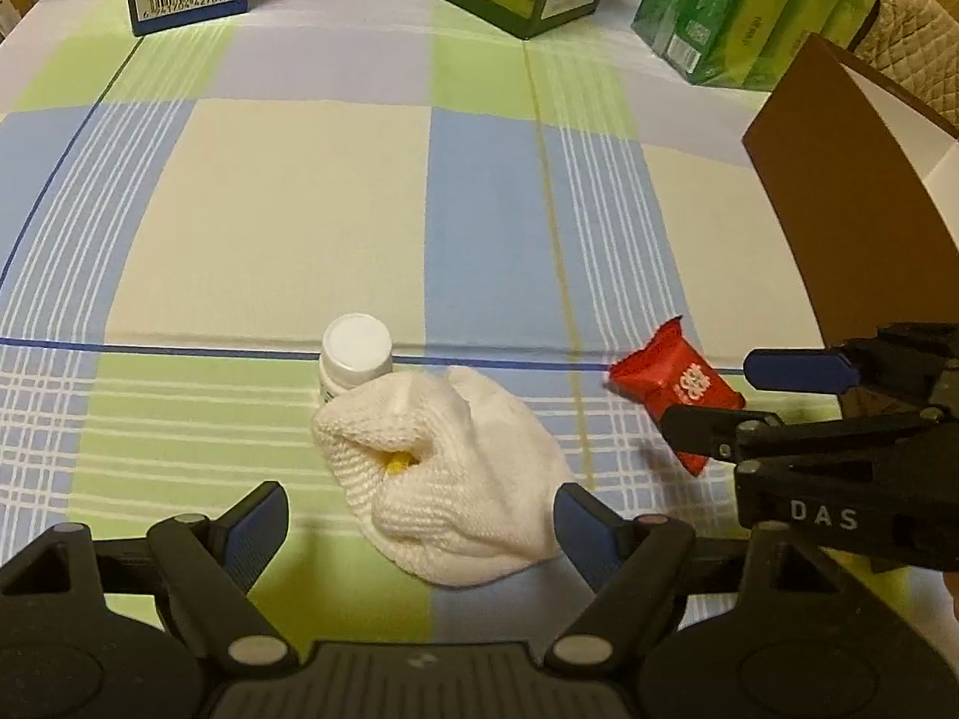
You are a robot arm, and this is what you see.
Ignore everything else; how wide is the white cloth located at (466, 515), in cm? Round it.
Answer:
8
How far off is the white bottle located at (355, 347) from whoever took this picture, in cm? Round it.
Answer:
19
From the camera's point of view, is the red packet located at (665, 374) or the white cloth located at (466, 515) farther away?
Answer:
red packet
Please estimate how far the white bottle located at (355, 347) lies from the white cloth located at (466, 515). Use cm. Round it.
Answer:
7
